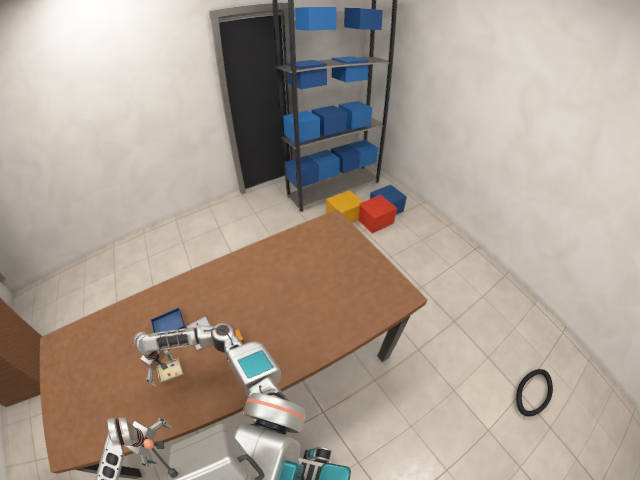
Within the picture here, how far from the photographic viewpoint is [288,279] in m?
1.61

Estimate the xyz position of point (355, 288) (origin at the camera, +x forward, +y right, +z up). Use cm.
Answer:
(156.1, 19.3, -26.4)

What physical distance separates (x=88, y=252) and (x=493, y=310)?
15.097ft

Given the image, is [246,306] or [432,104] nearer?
[246,306]

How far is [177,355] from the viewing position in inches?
49.61

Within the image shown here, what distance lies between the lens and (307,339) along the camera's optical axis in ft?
4.43

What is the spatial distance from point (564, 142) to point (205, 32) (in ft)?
11.08

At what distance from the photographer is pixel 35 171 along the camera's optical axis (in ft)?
6.37

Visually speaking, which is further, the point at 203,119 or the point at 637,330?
the point at 203,119

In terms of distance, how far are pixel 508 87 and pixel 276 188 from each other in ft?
9.48

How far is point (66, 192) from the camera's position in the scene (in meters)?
2.31

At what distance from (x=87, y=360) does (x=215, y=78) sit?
276.2 centimetres

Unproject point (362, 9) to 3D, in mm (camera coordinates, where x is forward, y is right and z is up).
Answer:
(2107, 397, 2152)

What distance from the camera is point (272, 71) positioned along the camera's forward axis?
284.5 cm

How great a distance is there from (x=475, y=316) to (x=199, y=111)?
11.227ft

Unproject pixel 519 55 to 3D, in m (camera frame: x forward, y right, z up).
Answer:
(1.660, 1.643, 1.519)

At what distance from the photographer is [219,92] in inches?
106.78

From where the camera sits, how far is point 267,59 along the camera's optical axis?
8.923 ft

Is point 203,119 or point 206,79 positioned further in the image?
point 203,119

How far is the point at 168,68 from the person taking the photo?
2247 millimetres

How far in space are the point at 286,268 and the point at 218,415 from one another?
888 millimetres
